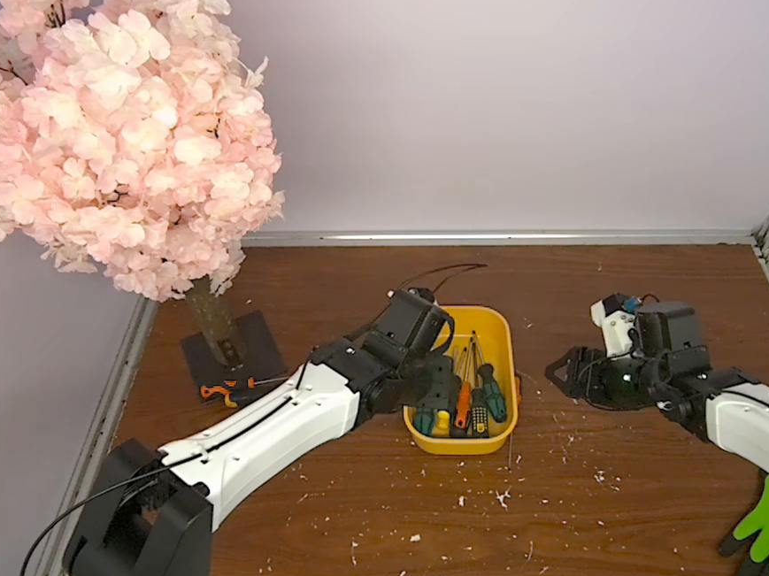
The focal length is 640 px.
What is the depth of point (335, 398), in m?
0.594
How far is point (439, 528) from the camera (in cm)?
88.4
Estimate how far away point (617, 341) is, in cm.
83.1
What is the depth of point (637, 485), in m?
0.923
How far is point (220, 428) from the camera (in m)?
0.514
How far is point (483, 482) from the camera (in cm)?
92.7
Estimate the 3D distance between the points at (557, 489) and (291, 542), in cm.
38.0
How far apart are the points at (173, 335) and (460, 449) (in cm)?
53.3
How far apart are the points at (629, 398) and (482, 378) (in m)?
0.286
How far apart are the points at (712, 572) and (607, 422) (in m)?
0.240
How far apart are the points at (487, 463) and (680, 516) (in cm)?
27.6
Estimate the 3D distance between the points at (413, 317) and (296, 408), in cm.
16.8
